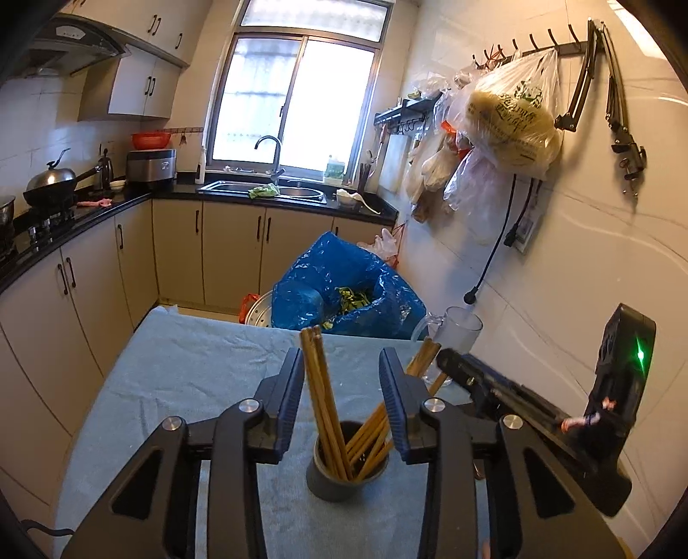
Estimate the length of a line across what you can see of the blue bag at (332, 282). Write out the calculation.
Physical size ~ 40.7 cm
Opposite edges: (282, 278), (413, 291)
Size in pixels = sqrt((413 - 282)**2 + (291 - 278)**2) = 132 px
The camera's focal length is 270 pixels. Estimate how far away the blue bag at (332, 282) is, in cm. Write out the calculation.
Distance = focal length * physical size / size in pixels = 270 * 40.7 / 132 = 83.2 cm
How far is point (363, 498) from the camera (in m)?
0.267
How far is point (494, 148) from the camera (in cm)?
44.0
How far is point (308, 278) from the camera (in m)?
0.761
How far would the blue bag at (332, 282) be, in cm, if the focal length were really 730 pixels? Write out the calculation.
Distance = focal length * physical size / size in pixels = 730 * 40.7 / 132 = 225.1 cm
